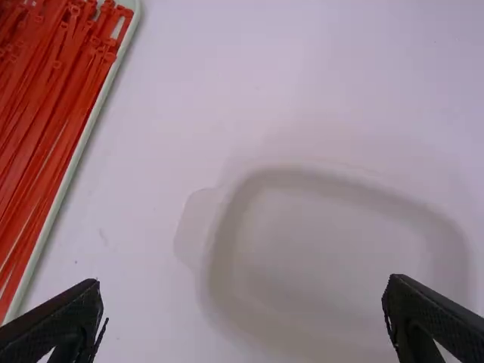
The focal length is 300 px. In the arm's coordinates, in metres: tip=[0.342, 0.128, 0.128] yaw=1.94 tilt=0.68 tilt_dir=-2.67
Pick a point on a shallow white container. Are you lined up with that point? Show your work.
Shallow white container: at (325, 250)
Going straight down, the gripper lands at: (262, 267)
Error right in the image ≈ 0.053 m
Error up in the image ≈ 0.014 m
Image right, in the arm's axes = (cos(yaw), sin(yaw)) = (cos(1.94), sin(1.94)) = (-0.361, 0.933)
Image up, in the arm's axes = (-sin(yaw), cos(yaw)) = (-0.933, -0.361)
Move = error right · image right + error up · image up = 0.053 · (-0.361, 0.933) + 0.014 · (-0.933, -0.361) = (-0.032, 0.044) m
Goal = tip + move = (0.342, 0.128) + (-0.032, 0.044) = (0.310, 0.172) m
Distance to move = √((-0.032)² + 0.044²) = 0.054 m
Lined up (within 0.02 m)? 0.054 ≥ 0.02, so no
